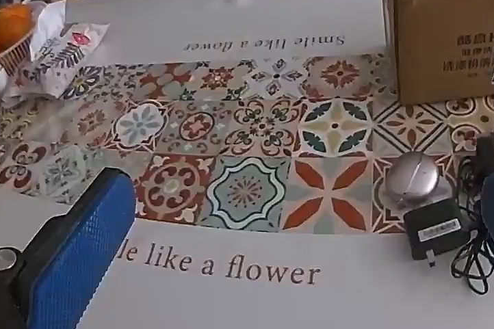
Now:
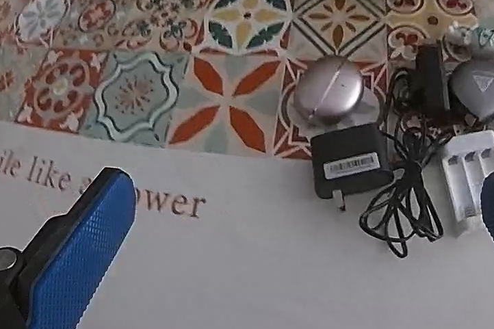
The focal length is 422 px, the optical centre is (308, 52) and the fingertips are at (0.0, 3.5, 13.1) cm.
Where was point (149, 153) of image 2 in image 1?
[265, 237]
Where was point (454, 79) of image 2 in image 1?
out of view
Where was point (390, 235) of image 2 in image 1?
[474, 274]
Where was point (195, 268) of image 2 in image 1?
[315, 322]
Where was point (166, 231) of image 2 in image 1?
[287, 296]
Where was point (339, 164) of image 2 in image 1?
[430, 230]
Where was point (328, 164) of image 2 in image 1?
[421, 230]
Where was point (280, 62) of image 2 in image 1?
[368, 161]
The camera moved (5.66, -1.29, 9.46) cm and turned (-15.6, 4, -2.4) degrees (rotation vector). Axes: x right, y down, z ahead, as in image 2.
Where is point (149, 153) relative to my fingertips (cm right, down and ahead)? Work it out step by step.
In image 1: (265, 237)
Lens distortion: too large to triangulate
Estimated depth ≈ 32.8 cm
Right of the camera ≈ -13.3 cm
Down from the camera ≈ 8.5 cm
Offset = (right, down, depth) - fingertips = (-13.3, 8.5, 32.8) - (0.0, 3.5, 13.1) = (-13.3, 5.0, 19.7) cm
Between the fingers? no
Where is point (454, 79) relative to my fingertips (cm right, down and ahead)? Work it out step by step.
In image 1: out of view, so can't triangulate
Estimated depth ≈ 32.5 cm
Right of the camera ≈ 11.8 cm
Down from the camera ≈ 2.2 cm
Offset = (right, down, depth) - fingertips = (11.8, 2.2, 32.5) - (0.0, 3.5, 13.1) = (11.8, -1.3, 19.4) cm
Between the fingers? no
